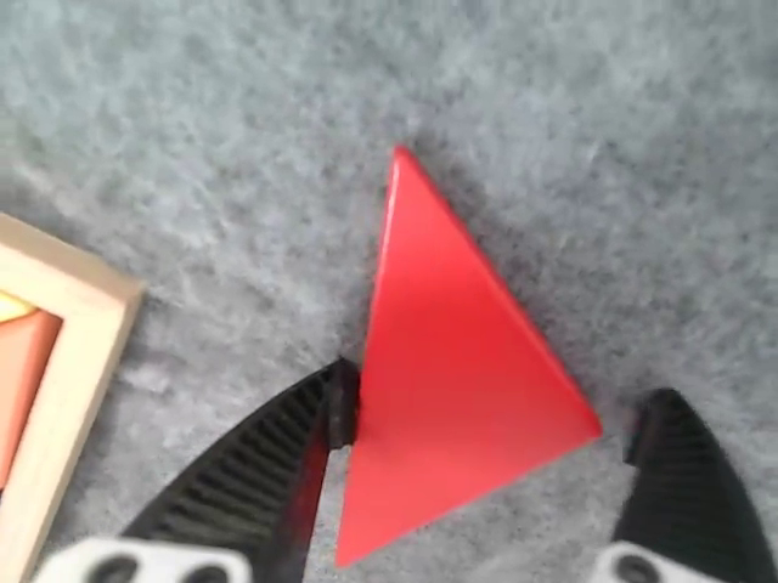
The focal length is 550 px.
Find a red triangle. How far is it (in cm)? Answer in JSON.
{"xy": [471, 403], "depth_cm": 11.0}
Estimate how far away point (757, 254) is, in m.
0.102
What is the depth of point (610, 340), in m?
0.111
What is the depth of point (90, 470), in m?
0.131
